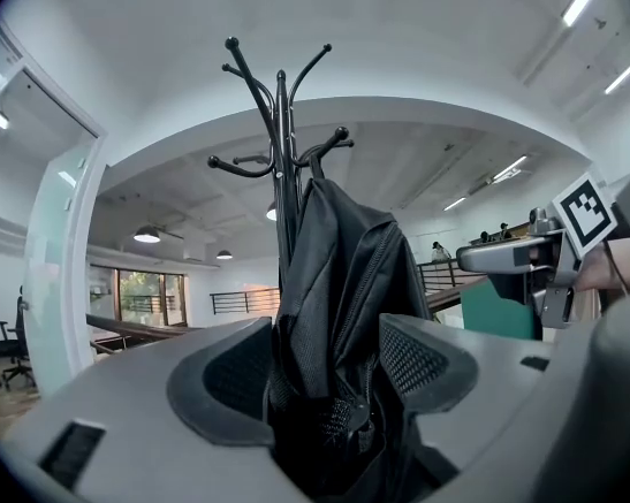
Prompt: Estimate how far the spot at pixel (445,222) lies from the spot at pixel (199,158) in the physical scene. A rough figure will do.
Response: approximately 752 cm

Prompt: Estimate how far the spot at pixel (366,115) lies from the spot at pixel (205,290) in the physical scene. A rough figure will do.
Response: approximately 714 cm

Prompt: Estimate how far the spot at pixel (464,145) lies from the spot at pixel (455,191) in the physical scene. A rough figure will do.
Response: approximately 230 cm

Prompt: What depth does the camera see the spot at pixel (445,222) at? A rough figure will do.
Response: approximately 549 cm

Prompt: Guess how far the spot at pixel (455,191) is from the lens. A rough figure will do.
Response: approximately 453 cm

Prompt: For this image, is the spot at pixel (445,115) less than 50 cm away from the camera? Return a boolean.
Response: false

